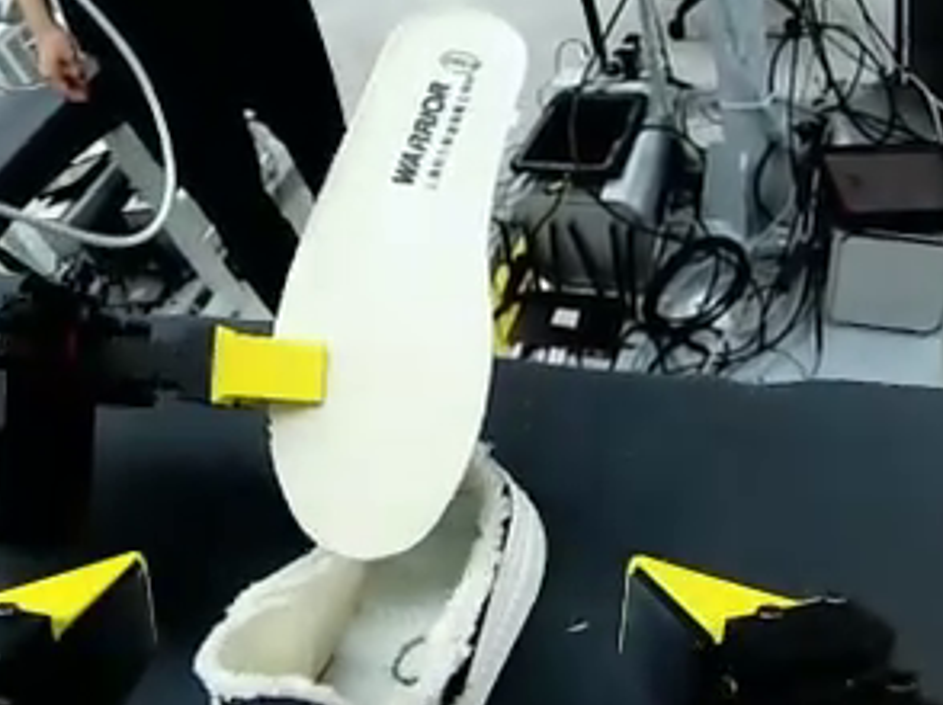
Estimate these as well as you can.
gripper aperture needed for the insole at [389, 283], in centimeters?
7.4 cm

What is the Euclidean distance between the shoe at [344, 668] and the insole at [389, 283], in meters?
0.173 m

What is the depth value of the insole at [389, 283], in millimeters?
244 mm

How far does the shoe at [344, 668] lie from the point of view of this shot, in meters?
0.277 m

